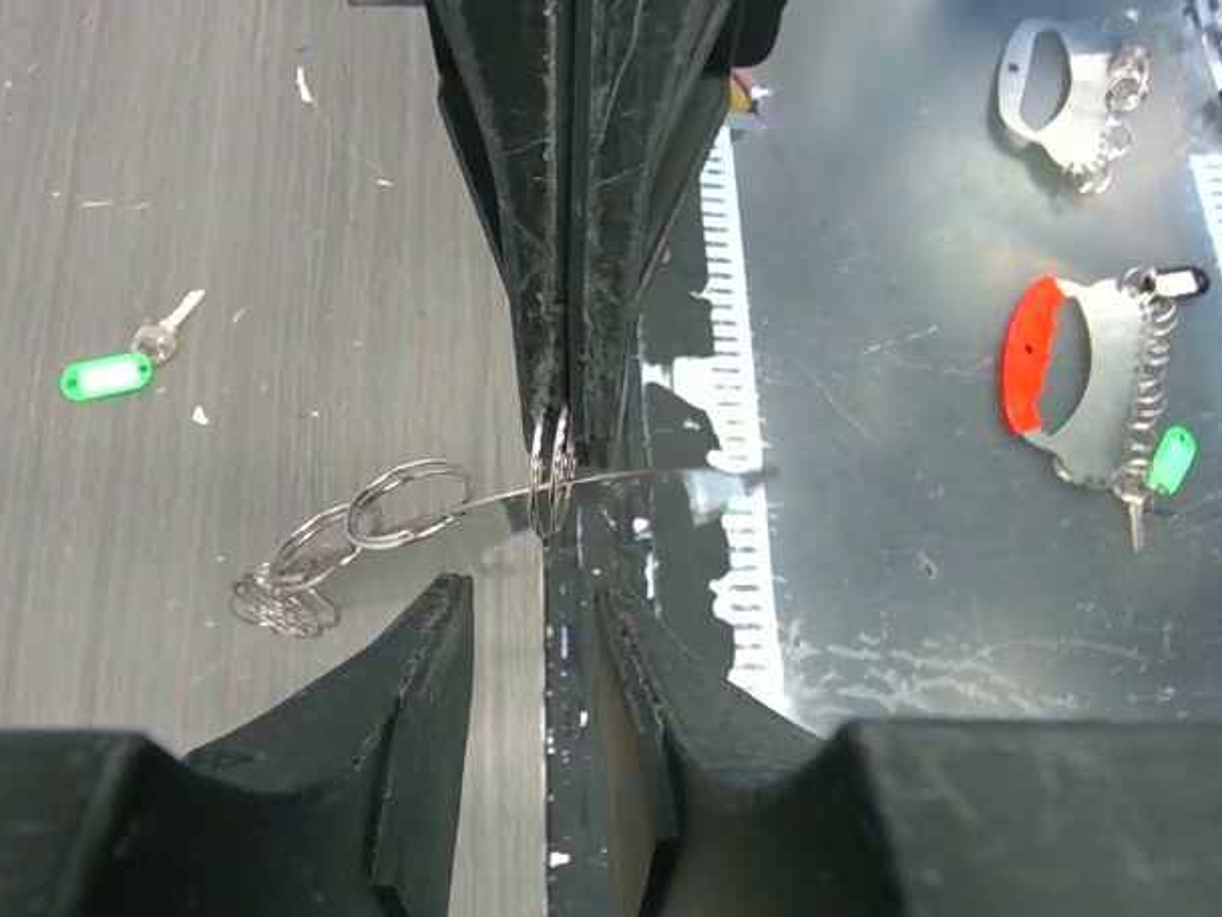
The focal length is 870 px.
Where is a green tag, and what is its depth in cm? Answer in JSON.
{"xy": [119, 373], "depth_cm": 48.0}
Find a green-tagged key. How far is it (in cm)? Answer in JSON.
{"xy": [1172, 457], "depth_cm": 53.0}
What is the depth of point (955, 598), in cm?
49.2
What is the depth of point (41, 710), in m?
0.429
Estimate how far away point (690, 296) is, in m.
0.534
